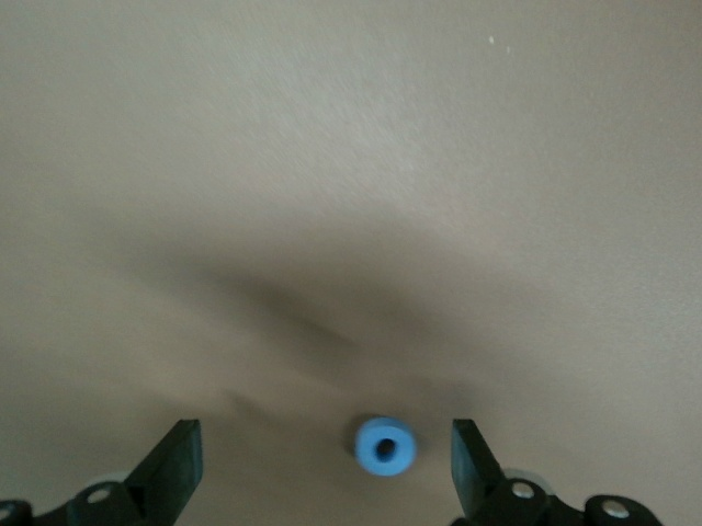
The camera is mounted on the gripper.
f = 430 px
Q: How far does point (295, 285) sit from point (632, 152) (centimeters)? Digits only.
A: 14.9
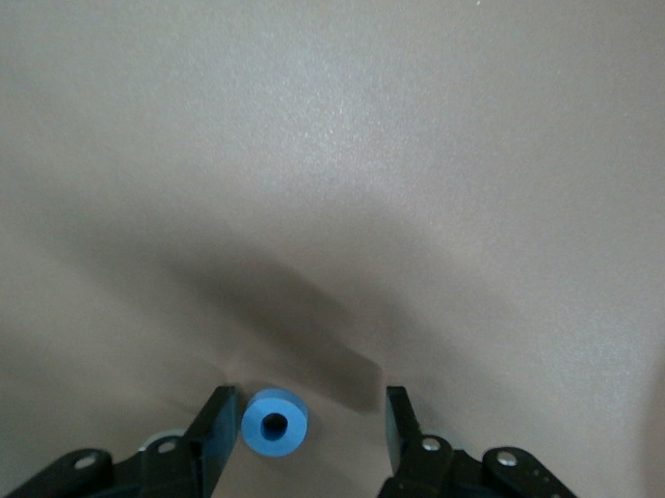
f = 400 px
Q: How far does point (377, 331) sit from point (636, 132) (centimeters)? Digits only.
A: 12.4
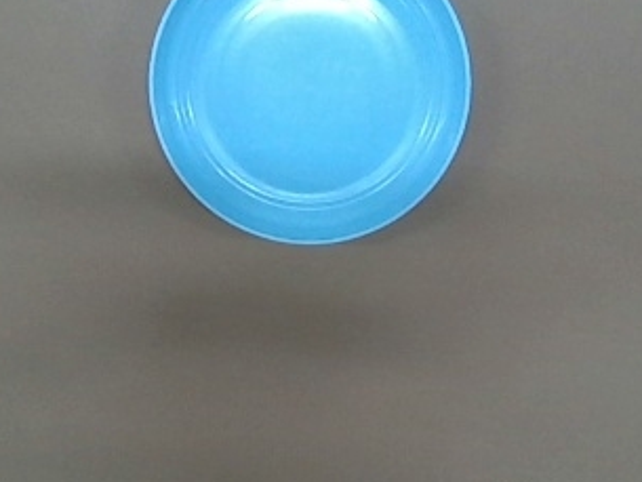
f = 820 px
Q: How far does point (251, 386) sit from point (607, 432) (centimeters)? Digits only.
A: 25.6
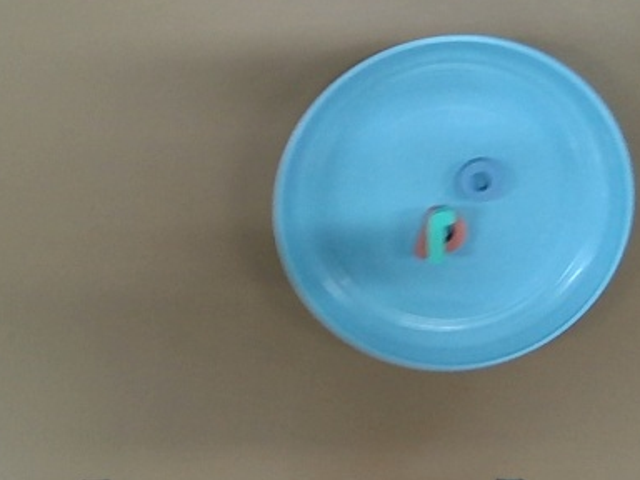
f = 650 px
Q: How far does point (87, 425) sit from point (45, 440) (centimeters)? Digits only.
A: 3.6
